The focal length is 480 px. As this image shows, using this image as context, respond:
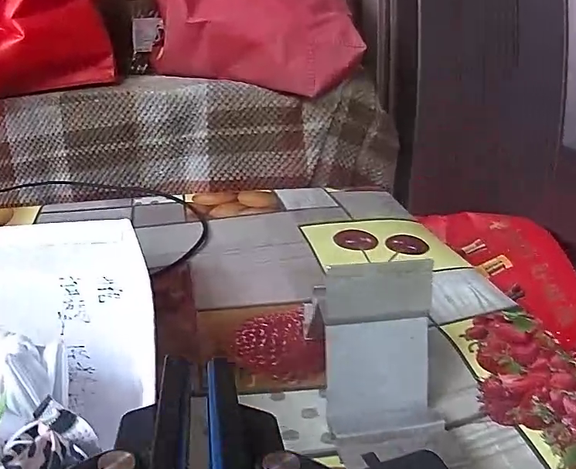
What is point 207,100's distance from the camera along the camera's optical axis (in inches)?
22.63

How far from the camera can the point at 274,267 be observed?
0.374 metres

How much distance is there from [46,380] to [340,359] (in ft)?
0.457

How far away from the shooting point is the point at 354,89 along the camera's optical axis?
58.7 cm

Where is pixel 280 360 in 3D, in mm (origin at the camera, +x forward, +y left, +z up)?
(276, 3, -74)

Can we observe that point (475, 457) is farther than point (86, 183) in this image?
No

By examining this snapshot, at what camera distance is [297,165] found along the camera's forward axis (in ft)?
1.966

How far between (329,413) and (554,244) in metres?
0.495

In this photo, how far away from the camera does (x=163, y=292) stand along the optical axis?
33.6 centimetres

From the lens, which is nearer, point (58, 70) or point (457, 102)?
point (58, 70)

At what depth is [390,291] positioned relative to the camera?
0.229m

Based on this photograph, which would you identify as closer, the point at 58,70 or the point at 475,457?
the point at 475,457

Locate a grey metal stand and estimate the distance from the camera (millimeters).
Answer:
(378, 348), 232 millimeters

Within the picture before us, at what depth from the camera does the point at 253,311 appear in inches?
12.53

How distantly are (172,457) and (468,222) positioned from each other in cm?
64.1

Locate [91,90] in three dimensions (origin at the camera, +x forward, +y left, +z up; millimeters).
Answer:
(594, 263, 201)

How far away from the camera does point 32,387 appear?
178 mm

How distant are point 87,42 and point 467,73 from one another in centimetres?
52.7
